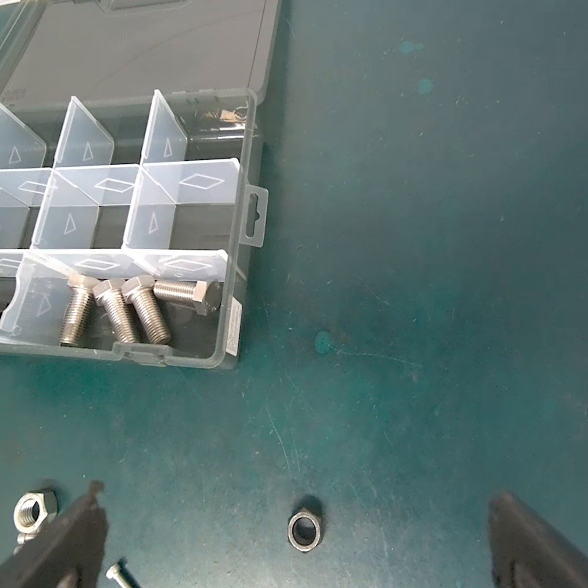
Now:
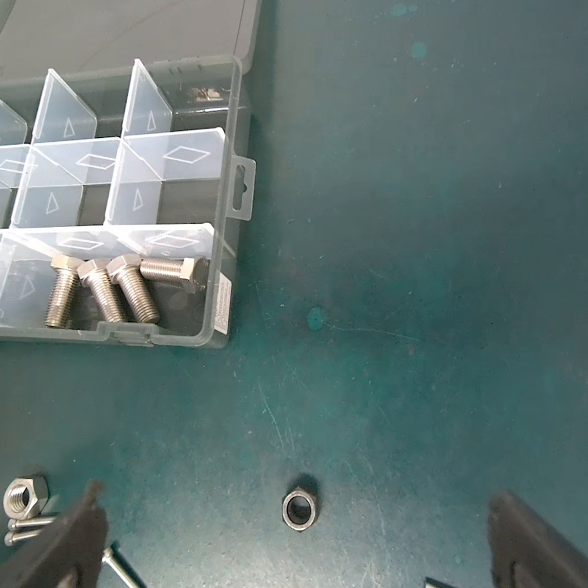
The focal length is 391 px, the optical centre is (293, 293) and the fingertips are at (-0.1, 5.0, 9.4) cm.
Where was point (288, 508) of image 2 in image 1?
[293, 529]
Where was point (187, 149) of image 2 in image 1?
[203, 176]
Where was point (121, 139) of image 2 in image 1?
[140, 166]
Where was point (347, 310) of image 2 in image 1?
[353, 335]
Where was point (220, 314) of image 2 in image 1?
[231, 336]
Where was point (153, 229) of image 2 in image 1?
[168, 253]
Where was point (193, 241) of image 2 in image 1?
[206, 266]
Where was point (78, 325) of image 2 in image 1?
[92, 343]
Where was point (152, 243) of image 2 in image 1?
[166, 265]
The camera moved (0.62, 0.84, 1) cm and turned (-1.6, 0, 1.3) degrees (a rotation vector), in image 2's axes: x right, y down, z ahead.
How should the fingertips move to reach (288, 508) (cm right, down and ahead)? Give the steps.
Same point in image 1: (293, 529)
Lens distortion: small
Without the rotation = (293, 529) rotated by (1.6, 0, -1.3) degrees = (298, 514)
Disparity in x = 298 - 288 = 10 px
Pixels from centre = 298 - 293 = 5 px
Depth = (focal length · move right - pixels from centre · move ahead) / disparity = (391 · 0.62 - 5 · 1) / 10 = (242.42 - 5) / 10 = 237.42 / 10 = 23.7 cm
Right of the camera ≈ -0.3 cm
Down from the camera ≈ 12.3 cm
Offset = (right, down, depth) - fingertips = (-0.3, 12.3, 23.7) - (-0.1, 5.0, 9.4) = (-0.2, 7.3, 14.3) cm
If I closed now, would that point be between the fingertips? no
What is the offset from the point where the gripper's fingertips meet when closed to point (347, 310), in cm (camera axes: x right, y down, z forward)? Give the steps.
Same point in image 1: (353, 335)
Lens distortion: small, but non-square pixels can throw off triangulation
Depth by eye ≈ 27.4 cm
Right of the camera = (x - centre x) · depth / focal length = (347 - 293) · 27.4 / 391 = 3.8 cm
Down from the camera = (y - centre y) · depth / focal length = (310 - 293) · 27.4 / 391 = 1.2 cm
Offset = (right, down, depth) - fingertips = (3.8, 1.2, 27.4) - (-0.1, 5.0, 9.4) = (3.9, -3.8, 18.0) cm
If I closed now, would that point be between the fingertips? no
